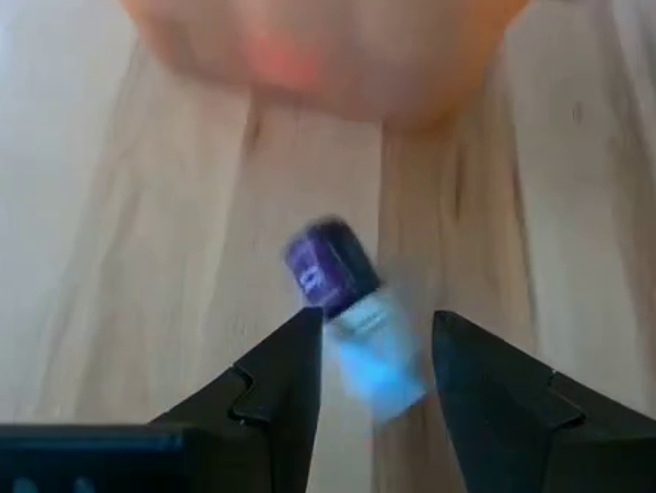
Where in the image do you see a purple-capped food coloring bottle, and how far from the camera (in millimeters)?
[348,306], 114 millimeters

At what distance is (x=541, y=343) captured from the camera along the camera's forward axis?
0.124m

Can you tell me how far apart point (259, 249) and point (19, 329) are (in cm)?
6.5

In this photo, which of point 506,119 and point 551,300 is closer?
point 551,300

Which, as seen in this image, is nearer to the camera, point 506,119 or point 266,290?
point 266,290

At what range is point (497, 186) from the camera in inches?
5.74

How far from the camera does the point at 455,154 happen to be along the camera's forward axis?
0.151m

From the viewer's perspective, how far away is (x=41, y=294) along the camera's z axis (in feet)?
0.422

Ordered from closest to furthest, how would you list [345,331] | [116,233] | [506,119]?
[345,331]
[116,233]
[506,119]

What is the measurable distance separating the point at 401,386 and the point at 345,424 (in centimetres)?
1.7

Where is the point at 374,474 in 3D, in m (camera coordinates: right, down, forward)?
(0.011, 0.054, 0.110)

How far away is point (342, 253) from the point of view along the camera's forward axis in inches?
4.65

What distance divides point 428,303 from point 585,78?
0.106m

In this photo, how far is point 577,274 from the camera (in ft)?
0.436

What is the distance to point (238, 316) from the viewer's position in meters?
0.127

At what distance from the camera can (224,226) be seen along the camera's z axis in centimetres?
13.8

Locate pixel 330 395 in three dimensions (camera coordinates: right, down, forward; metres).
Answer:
(0.001, 0.037, 0.118)
